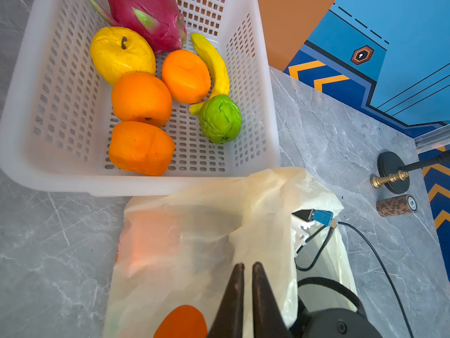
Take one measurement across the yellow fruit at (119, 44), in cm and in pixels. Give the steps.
Real size ≈ 6.4 cm
Edge pixels: (114, 26), (128, 73)
Size in the image = √((128 - 114)² + (73 - 26)²) = 49 px
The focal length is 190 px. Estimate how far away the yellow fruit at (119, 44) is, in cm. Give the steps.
Distance from the camera = focal length × real size / size in the image = 190 × 6.4 / 49 = 24.8 cm
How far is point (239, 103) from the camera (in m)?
0.336
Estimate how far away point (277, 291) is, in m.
0.116
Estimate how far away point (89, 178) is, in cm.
16.3
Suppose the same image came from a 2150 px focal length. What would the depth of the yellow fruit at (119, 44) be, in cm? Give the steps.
Distance from the camera = focal length × real size / size in the image = 2150 × 6.4 / 49 = 280.8 cm
